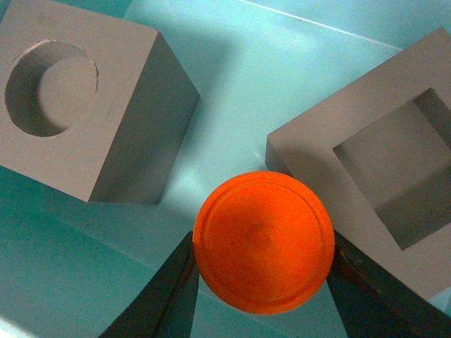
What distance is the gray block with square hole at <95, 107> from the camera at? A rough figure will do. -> Approx. 0.14 meters.
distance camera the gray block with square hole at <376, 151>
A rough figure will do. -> Approx. 0.13 meters.
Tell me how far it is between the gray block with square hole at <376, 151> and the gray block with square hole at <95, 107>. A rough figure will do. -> Approx. 0.14 meters.
